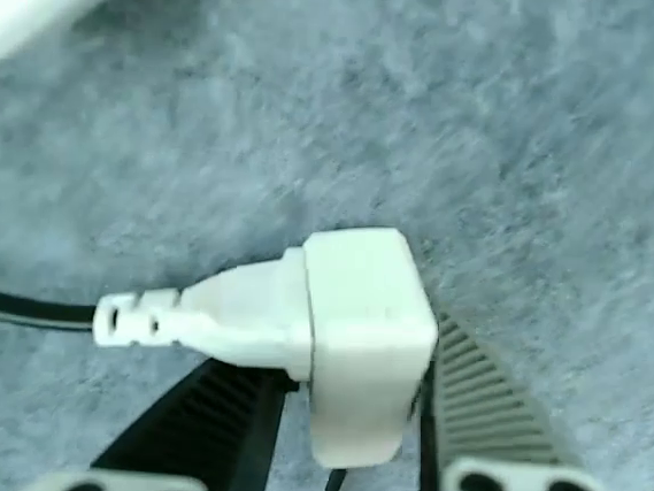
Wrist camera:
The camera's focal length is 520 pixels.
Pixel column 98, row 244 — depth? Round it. 10 centimeters.
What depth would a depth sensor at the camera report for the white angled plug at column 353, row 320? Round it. 9 centimeters.
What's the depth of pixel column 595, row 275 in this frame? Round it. 13 centimeters.
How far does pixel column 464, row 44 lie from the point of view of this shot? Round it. 9 centimeters.
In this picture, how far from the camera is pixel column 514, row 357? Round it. 14 centimeters.
